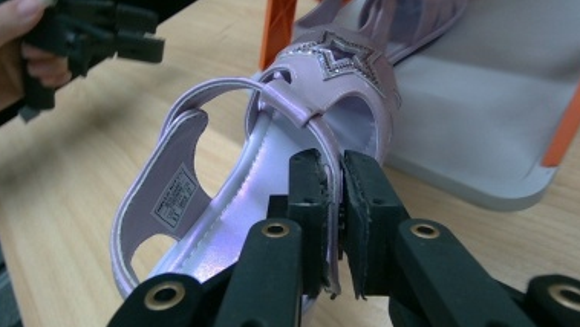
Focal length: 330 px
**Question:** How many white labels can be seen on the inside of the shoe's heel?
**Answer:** One

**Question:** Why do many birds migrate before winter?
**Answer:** Many birds migrate to find more food and milder weather than they would have if they stayed.

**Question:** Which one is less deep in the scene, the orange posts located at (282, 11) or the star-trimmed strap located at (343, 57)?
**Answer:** Looks like the star-trimmed strap.

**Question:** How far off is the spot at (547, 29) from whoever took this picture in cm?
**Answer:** Its depth is about 23.7 cm.

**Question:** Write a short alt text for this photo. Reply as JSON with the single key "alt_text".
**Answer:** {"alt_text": "A gripper holding the side of a shiny sandal above a wooden surface"}

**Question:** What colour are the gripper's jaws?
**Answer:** Black

